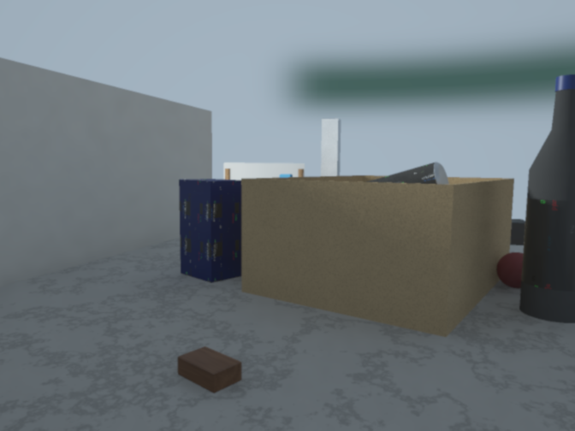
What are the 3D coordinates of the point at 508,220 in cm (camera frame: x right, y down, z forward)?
(38.9, 0.8, 78.9)

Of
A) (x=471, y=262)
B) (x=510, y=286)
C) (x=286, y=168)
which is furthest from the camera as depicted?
(x=286, y=168)

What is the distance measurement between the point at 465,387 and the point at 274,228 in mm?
322

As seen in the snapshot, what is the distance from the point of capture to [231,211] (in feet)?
2.415

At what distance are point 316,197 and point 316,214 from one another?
0.84 inches

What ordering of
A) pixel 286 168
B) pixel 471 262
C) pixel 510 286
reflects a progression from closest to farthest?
pixel 471 262 → pixel 510 286 → pixel 286 168

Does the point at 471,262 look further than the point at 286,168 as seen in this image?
No

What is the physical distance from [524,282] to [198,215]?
486 millimetres

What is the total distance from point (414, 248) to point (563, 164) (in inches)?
8.28

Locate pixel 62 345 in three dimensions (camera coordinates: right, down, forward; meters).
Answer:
(-0.234, 0.136, 0.464)

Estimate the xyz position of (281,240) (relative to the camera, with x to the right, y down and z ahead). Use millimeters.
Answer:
(-8, 35, 620)

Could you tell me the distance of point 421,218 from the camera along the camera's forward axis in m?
0.505

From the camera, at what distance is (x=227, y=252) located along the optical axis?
737 mm

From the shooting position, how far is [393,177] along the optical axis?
641 mm

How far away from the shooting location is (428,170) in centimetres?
61.0

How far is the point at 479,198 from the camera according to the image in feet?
1.933

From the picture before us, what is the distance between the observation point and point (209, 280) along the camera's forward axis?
28.43 inches

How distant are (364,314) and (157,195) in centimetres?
69.0

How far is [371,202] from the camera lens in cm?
53.8

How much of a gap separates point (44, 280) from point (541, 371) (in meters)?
0.700

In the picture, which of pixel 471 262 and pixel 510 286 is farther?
pixel 510 286

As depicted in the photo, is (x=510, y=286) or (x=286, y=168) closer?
(x=510, y=286)

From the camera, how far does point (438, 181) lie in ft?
1.970
